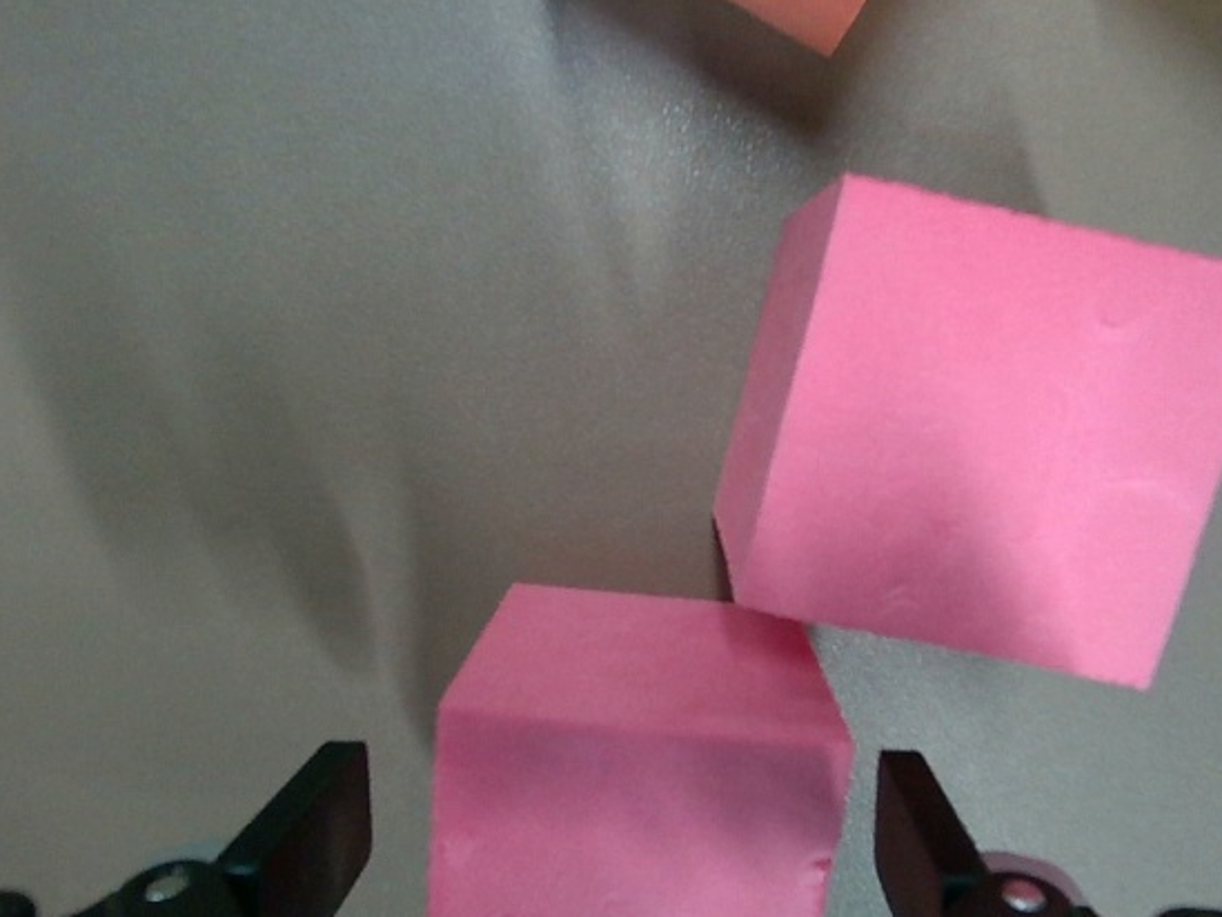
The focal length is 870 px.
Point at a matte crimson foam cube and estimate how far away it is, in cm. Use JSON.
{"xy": [996, 397], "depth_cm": 11.4}
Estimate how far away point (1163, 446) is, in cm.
11.6
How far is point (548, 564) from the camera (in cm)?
17.8
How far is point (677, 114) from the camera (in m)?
0.164
